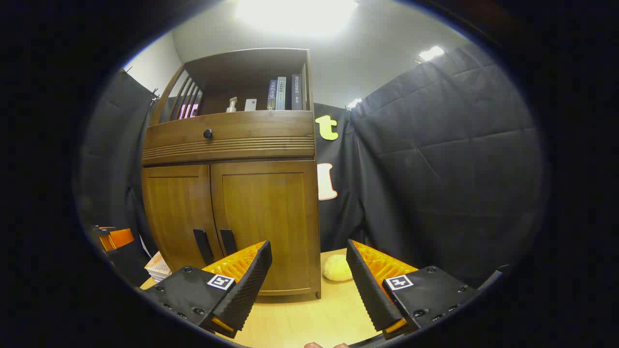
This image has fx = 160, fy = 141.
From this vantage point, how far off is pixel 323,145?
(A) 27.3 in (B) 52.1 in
B

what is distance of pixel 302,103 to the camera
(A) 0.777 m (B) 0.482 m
B

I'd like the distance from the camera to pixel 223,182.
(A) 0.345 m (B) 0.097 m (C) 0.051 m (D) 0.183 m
A

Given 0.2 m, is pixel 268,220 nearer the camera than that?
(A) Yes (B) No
B

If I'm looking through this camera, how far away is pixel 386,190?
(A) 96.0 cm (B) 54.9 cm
A

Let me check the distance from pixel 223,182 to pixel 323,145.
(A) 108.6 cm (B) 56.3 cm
A

